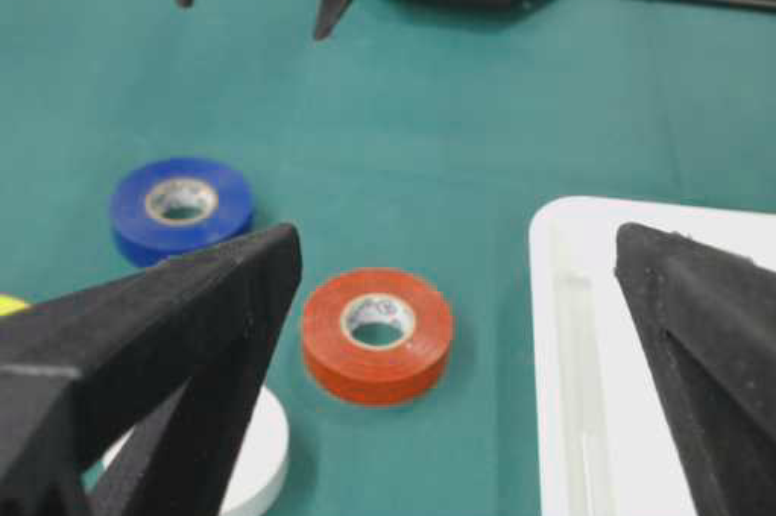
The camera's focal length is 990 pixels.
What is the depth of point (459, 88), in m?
0.657
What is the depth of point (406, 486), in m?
0.425
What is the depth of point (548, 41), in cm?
71.7
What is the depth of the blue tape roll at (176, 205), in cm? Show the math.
Actual size: about 7.3 cm
Edges: (112, 227), (246, 182)
Size in pixels = sqrt((246 - 112)^2 + (227 - 182)^2) = 141 px
Depth = focal length * actual size / size in pixels = 990 * 7.3 / 141 = 51.3 cm
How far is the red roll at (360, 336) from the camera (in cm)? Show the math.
Actual size: about 7.0 cm
Edges: (302, 336), (451, 336)
Size in pixels = 451 - 302 = 149 px
Depth = focal length * actual size / size in pixels = 990 * 7.0 / 149 = 46.5 cm
